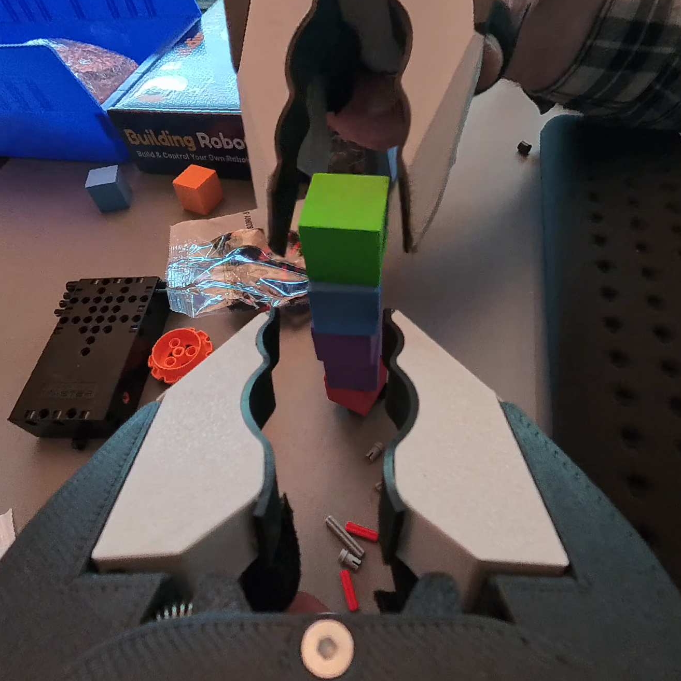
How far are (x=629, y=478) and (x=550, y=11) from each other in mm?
238

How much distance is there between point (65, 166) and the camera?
40.8 centimetres

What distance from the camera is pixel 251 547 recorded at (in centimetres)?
7.0

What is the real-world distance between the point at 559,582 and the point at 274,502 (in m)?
0.047

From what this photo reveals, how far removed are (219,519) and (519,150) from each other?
0.377m

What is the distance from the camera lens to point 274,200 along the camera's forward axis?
14.1 cm

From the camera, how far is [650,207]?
27.8 centimetres

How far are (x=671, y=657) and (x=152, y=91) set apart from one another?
0.439m

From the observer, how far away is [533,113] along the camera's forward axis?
1.276 ft

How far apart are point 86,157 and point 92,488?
435 mm

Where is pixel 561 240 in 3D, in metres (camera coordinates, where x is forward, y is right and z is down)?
(0.269, 0.138, -0.062)

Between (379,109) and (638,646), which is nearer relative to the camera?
(638,646)

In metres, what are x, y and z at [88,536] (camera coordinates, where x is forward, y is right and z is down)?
(0.063, -0.040, 0.031)

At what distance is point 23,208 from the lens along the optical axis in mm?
375

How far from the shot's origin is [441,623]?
0.050 m

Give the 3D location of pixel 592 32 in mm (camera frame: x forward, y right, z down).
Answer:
(243, 138, -170)

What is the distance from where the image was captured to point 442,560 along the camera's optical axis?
0.212ft

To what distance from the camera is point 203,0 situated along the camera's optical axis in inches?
105.90

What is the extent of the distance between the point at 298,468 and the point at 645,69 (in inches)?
12.30
